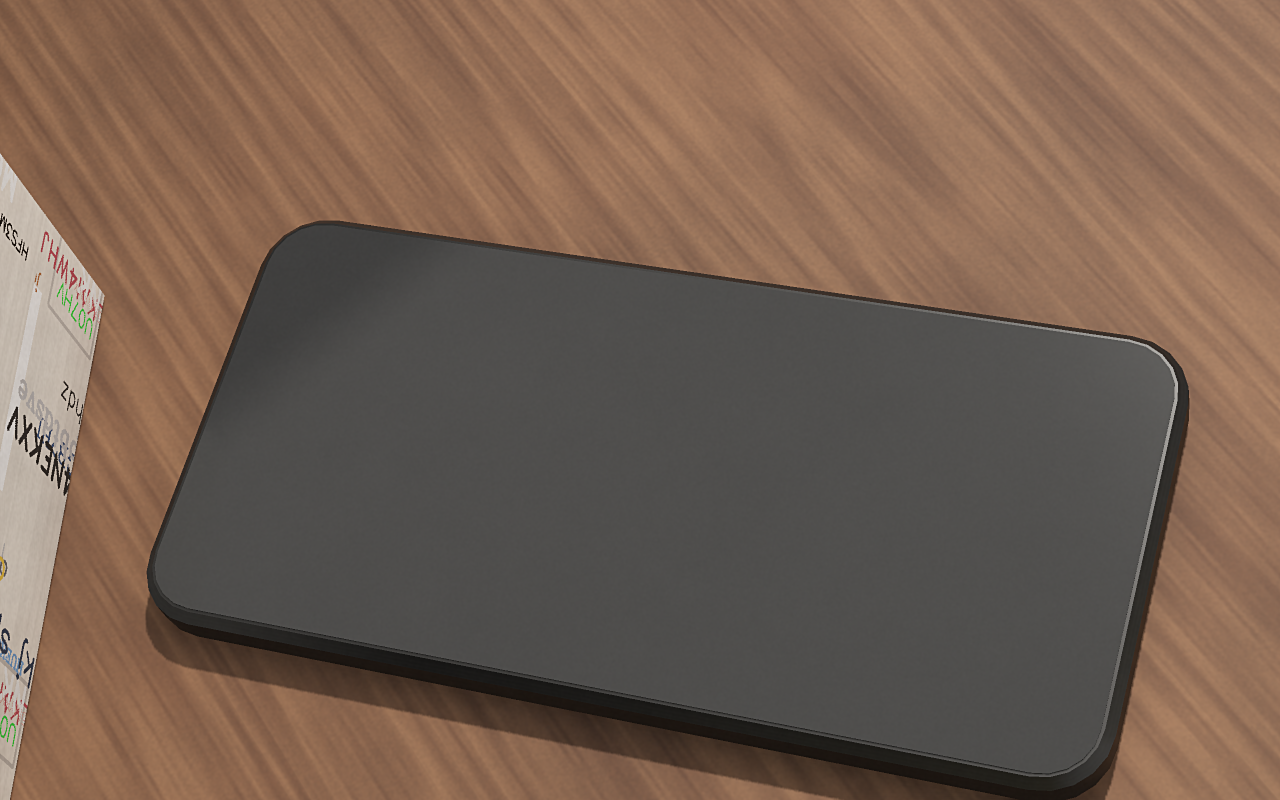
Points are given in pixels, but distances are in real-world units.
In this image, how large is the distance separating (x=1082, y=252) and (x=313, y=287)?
126 mm

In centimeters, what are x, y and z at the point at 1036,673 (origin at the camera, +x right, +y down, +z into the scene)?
(5.7, 4.0, 40.1)

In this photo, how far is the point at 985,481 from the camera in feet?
1.370

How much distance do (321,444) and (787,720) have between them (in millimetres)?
91

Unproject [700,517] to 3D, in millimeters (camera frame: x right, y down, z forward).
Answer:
(9, 18, 424)

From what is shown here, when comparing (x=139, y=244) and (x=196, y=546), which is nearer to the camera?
(x=196, y=546)

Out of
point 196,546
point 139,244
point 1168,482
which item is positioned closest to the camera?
point 1168,482

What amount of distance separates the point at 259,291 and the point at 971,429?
122mm

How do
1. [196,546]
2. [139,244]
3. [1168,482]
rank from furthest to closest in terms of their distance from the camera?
[139,244]
[196,546]
[1168,482]

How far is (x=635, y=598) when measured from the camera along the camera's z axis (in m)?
0.420

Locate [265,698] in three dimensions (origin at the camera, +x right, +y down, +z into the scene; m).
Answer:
(-0.059, 0.047, 0.434)

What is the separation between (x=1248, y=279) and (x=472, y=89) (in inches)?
5.43

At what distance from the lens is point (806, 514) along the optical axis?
0.421m

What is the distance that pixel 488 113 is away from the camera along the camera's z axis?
479 mm

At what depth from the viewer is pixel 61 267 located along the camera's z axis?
18.06 inches

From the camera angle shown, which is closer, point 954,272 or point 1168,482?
point 1168,482

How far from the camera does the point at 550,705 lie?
42.1 cm

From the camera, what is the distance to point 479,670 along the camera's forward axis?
16.54 inches

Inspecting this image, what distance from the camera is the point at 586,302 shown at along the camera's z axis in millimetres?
447

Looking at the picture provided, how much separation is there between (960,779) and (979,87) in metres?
0.123

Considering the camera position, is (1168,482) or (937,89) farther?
(937,89)

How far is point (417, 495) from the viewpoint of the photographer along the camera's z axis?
1.431ft

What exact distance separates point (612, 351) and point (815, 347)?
33mm
